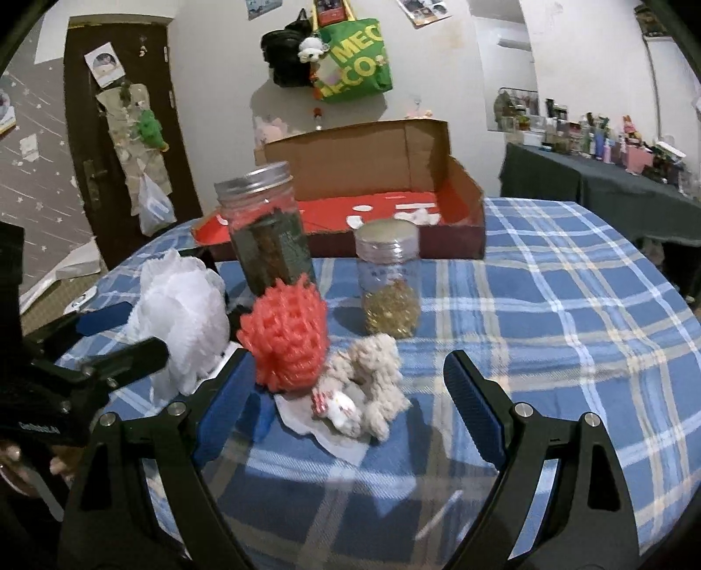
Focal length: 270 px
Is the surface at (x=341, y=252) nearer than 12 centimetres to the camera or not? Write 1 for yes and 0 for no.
0
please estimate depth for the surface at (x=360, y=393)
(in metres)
roughly 0.14 metres
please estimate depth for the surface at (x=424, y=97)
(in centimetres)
roughly 101 centimetres
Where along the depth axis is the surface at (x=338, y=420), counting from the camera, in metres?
roughly 0.12 metres
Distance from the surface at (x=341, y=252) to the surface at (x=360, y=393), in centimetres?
roughly 17 centimetres
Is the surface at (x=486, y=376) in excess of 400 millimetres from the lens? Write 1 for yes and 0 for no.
0
